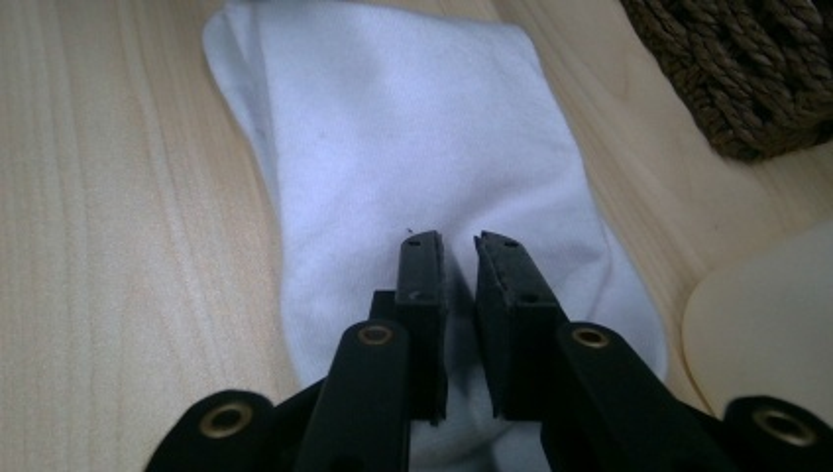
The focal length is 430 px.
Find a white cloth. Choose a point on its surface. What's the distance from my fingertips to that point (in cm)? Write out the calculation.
Where the fingertips would meet: pixel (450, 261), depth ≈ 11.2 cm
White cloth: pixel (397, 113), depth ≈ 9.6 cm
Forward = object depth - fingertip depth = 9.6 - 11.2 = -1.6 cm
Right of the fingertips ≈ -1.3 cm
Down from the fingertips ≈ -3.4 cm
Straight-line distance = sqrt(forward^2 + right^2 + down^2) = sqrt((-1.6)^2 + (-1.3)^2 + (-3.4)^2) = 4.0 cm
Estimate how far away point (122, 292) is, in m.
0.116
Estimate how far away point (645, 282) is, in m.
0.126
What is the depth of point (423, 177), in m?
0.094
